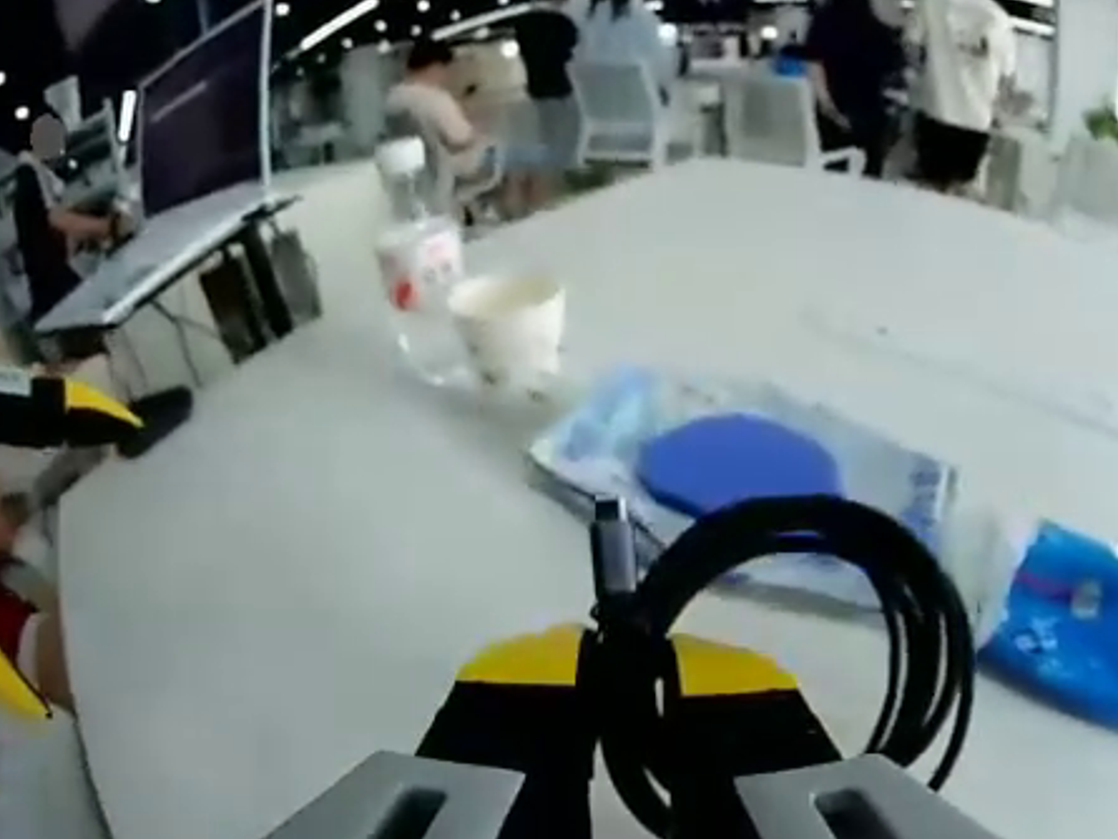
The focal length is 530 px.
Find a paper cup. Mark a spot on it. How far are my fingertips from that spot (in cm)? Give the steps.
Where the fingertips would meet: pixel (670, 619), depth ~ 12.8 cm
Paper cup: pixel (496, 335), depth ~ 28.8 cm
Forward = object depth - fingertip depth = 28.8 - 12.8 = 16.0 cm
Right of the fingertips ~ -8.3 cm
Down from the fingertips ~ -9.2 cm
Total distance = sqrt(forward**2 + right**2 + down**2) = sqrt(16.0**2 + (-8.3)**2 + (-9.2)**2) = 20.2 cm
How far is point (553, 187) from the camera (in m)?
2.684
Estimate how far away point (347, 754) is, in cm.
15.8
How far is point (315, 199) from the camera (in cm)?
150.1
